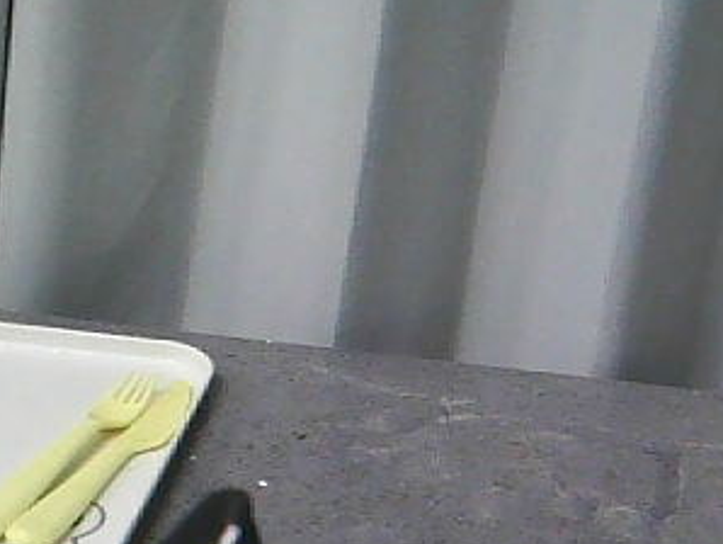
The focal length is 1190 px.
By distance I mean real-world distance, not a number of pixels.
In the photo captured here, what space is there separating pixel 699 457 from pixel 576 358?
12.6cm

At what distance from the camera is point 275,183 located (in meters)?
0.777

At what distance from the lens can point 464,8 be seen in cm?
73.0

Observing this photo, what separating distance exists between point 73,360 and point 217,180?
0.522 feet

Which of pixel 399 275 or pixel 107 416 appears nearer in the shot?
pixel 107 416

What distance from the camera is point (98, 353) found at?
71.8 centimetres

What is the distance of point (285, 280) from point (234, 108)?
0.381 ft

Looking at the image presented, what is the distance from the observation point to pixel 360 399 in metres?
0.704

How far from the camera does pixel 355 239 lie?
2.488 ft

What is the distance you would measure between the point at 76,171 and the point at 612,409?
1.191 feet

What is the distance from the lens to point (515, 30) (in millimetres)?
737

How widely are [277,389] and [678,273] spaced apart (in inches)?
10.42

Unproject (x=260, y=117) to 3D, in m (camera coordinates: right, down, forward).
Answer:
(-0.064, -0.098, 0.770)

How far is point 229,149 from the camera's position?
2.595 ft

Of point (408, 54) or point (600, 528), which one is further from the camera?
point (408, 54)

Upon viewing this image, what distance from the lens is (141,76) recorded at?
30.02 inches

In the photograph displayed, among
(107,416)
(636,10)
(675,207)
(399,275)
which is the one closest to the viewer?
(107,416)

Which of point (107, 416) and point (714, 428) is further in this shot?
point (714, 428)

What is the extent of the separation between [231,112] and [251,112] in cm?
1.5

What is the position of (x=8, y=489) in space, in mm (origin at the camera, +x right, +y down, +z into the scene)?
(-159, 99, 572)

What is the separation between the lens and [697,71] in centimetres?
70.2

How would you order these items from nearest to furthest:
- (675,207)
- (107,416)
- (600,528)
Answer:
(600,528)
(107,416)
(675,207)

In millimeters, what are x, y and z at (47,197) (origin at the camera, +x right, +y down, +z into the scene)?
(-192, -46, 766)
